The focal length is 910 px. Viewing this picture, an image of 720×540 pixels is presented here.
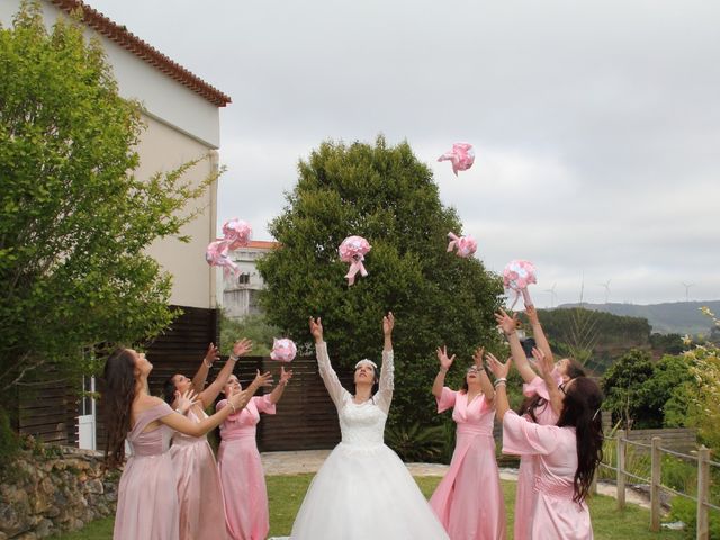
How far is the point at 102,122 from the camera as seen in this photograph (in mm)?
9297

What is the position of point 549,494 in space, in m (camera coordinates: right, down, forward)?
(1.29, 1.52, 6.15)

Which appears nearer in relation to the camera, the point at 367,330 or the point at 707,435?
the point at 707,435

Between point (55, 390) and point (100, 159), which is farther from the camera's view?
point (55, 390)

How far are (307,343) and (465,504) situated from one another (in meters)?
12.7

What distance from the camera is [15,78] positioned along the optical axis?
8875mm

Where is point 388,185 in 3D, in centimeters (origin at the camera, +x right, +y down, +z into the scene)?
(65, -193, 2058)

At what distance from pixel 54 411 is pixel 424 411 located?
9.85m

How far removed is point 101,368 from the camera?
995cm

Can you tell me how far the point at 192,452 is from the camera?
877cm

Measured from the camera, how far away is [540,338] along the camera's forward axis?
7.00 meters

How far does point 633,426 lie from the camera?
65.0ft

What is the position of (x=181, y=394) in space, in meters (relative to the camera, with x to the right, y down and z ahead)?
(-1.68, 1.17, 8.55)

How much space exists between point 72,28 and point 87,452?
5.48 meters

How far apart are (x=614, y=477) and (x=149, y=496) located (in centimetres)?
1191

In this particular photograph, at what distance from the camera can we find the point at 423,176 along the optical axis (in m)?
21.0

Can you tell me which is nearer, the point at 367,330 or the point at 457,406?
the point at 457,406

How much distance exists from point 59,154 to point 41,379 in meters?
2.77

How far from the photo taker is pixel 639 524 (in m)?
11.4

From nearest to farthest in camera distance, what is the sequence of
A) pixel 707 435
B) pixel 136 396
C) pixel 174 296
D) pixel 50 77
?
pixel 136 396 < pixel 50 77 < pixel 707 435 < pixel 174 296

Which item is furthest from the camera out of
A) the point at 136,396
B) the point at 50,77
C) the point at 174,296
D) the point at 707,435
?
the point at 174,296

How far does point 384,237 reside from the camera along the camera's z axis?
20.2 meters

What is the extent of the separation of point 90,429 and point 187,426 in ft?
33.4
